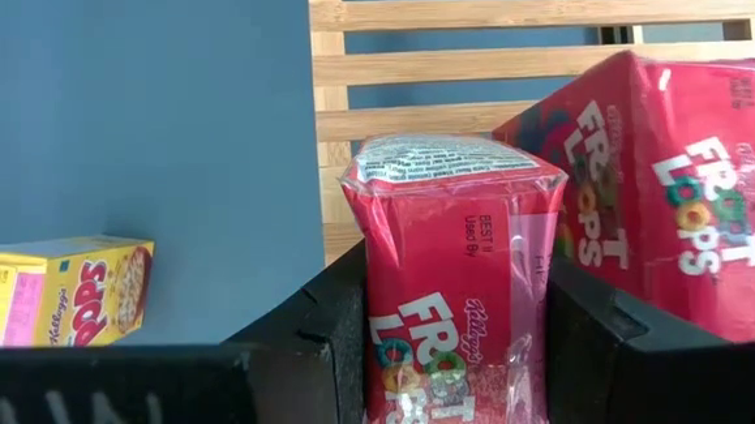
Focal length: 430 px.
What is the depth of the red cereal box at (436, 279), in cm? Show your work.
True size ≈ 3.4 cm
Endpoints: (368, 279), (545, 279)
Size in pixels = 545 - 368 = 177 px
Distance from the camera = focal length × true size / size in pixels = 430 × 3.4 / 177 = 8.3 cm
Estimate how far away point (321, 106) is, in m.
0.21
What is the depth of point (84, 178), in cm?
34.8
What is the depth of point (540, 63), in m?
0.23
